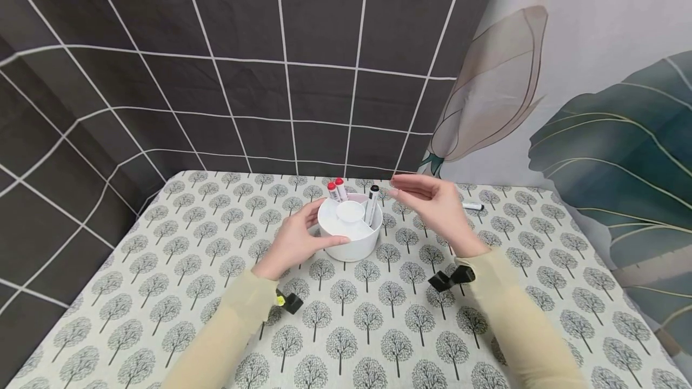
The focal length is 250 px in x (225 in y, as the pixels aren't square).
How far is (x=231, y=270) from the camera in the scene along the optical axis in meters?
0.493

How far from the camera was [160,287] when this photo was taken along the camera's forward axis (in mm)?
464

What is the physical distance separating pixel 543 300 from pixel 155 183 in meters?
0.902

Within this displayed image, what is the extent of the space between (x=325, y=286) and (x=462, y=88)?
0.499 m

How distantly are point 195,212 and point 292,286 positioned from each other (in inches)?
12.02

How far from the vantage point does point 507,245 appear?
1.769 feet

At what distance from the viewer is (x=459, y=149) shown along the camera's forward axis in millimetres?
571

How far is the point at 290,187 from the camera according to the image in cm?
64.7

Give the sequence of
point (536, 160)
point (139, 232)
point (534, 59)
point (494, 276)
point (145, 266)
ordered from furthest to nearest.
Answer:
point (536, 160), point (139, 232), point (145, 266), point (534, 59), point (494, 276)

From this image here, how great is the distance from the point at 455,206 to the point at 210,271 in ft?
1.508

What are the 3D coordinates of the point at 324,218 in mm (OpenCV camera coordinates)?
(-33, 48, 455)

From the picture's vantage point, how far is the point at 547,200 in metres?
0.624

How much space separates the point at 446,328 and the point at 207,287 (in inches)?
16.98

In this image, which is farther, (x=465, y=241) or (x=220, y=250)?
(x=220, y=250)

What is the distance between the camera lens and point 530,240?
548 mm

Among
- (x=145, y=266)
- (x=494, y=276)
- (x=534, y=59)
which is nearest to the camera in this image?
(x=494, y=276)

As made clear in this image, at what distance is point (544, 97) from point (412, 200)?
1.136 feet

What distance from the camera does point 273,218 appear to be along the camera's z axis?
0.582m

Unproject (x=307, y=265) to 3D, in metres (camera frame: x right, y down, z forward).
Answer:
(-0.070, 0.157, 0.505)

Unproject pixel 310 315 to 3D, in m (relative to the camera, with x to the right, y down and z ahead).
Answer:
(-0.056, 0.233, 0.439)

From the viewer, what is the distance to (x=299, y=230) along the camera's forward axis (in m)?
0.421

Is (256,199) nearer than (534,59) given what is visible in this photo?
No
